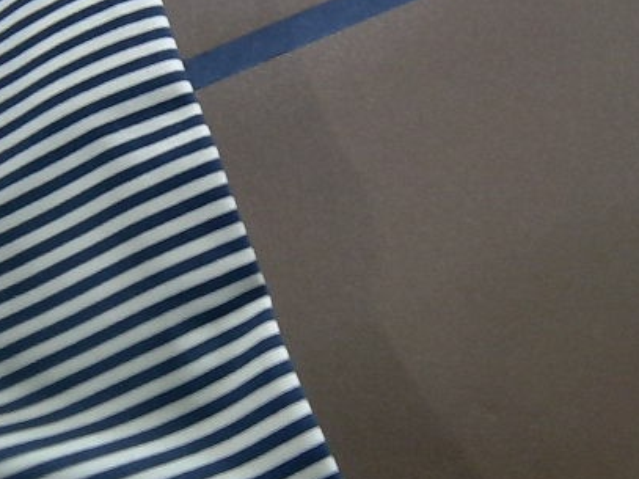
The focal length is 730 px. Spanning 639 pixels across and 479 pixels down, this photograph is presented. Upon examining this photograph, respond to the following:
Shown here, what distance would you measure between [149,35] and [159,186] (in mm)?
40

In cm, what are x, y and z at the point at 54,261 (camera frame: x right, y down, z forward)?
(-6.2, 0.5, 16.8)

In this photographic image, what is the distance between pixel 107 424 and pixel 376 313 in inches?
2.76

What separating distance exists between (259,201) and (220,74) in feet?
0.128

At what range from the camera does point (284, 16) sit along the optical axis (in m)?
0.205

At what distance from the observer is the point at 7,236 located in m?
0.170

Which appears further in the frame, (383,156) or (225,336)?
(383,156)

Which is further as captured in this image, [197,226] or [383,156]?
[383,156]

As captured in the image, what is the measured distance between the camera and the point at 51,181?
172 mm

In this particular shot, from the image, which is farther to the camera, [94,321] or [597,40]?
[597,40]

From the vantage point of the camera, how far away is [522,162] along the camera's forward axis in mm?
196

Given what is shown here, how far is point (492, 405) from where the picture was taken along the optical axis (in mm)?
184

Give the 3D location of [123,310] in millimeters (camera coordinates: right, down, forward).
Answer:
(-45, 16, 166)

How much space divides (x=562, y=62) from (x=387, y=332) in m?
0.090

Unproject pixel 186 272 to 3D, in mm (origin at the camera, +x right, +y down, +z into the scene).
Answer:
(-31, 8, 167)

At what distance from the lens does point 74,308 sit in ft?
0.545

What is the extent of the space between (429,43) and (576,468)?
116 millimetres

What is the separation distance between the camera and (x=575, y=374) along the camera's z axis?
7.29 inches

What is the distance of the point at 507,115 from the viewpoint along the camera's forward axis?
199 millimetres

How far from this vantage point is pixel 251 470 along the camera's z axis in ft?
0.521
